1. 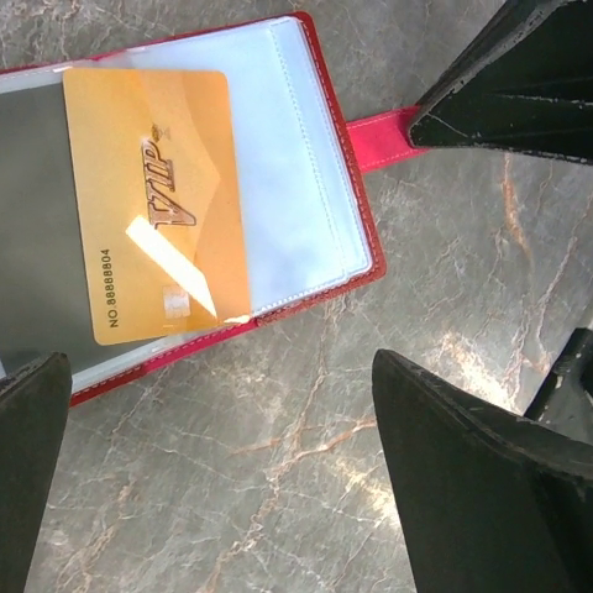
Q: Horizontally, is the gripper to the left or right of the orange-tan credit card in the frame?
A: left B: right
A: B
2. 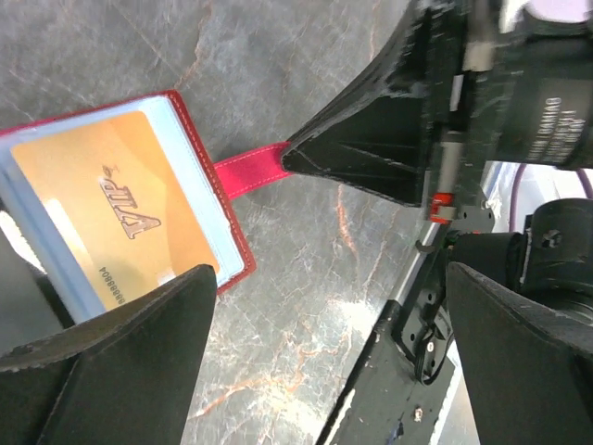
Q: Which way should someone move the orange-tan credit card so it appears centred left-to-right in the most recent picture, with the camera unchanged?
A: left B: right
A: B
